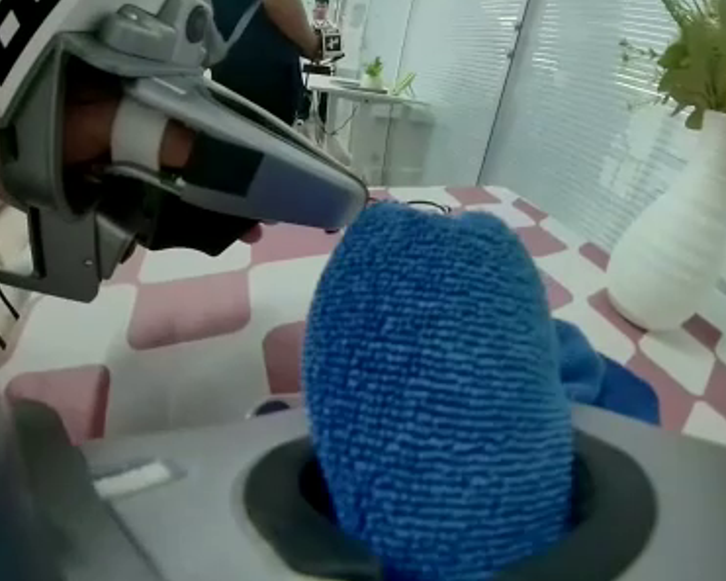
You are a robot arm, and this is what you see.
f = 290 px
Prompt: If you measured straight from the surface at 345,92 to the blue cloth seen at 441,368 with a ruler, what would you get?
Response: 1413 millimetres

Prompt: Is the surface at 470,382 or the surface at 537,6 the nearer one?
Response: The surface at 470,382

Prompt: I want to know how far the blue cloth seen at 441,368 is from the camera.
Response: 58 millimetres

